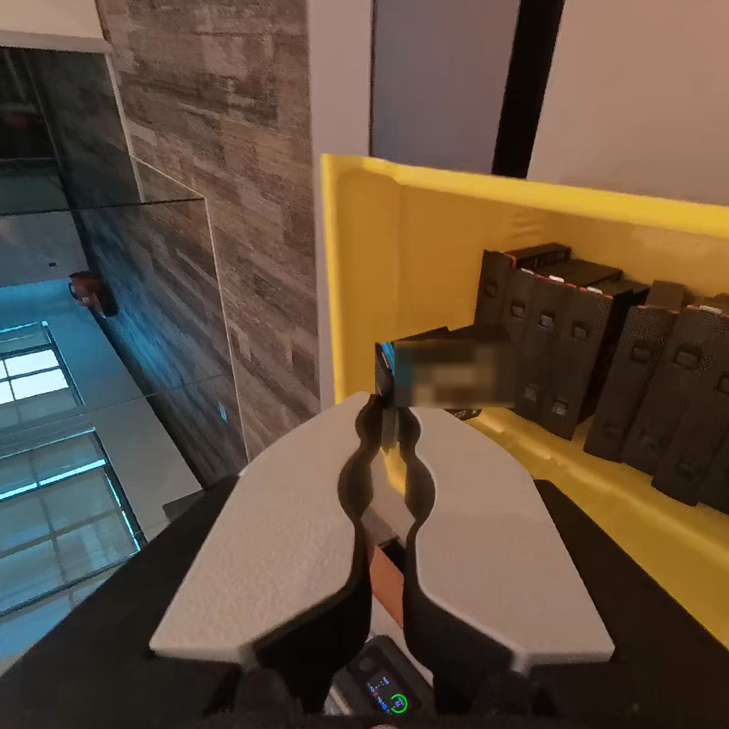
Question: how far the spot at pixel (x=666, y=135) from the spot at pixel (x=469, y=538)
Measure in centimetres.
Answer: 16.2

Question: Depth check: is the spot at pixel (x=583, y=310) in front of the spot at pixel (x=469, y=538) from the camera's point of view?
Answer: no

Question: How far into the scene is the spot at pixel (x=278, y=453), counting from the camera? Measure in centimetres.
Answer: 10.0

